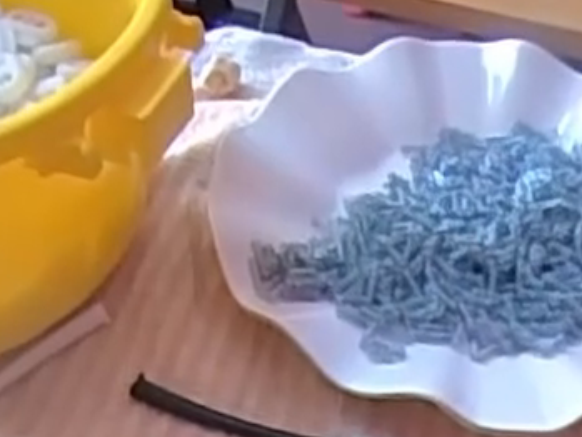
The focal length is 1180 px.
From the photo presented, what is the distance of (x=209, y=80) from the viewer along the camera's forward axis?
482 mm

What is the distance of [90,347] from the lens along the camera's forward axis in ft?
1.255

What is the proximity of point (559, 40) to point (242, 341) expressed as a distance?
0.248 m

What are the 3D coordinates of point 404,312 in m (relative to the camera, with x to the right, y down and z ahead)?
(0.036, 0.030, 0.384)

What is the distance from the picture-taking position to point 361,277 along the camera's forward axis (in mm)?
385

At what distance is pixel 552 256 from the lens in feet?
1.305

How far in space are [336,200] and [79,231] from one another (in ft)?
0.391

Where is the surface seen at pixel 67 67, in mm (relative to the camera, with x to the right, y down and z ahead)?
(-79, -53, 411)

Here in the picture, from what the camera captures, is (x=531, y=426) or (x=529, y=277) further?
(x=529, y=277)

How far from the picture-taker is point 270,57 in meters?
0.505

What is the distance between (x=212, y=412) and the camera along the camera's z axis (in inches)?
14.18

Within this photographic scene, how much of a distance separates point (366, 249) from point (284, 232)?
3.0cm

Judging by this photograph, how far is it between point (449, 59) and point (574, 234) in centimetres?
11.2

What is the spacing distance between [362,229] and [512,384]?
0.082 m

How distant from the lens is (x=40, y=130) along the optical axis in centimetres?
30.8

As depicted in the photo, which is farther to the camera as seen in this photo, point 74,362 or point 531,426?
point 74,362

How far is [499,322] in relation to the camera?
382 millimetres

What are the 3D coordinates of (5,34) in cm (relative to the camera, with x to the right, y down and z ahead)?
(-10.2, -6.6, 41.5)

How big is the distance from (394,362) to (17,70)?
0.524ft

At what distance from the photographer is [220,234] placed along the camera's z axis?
1.281ft
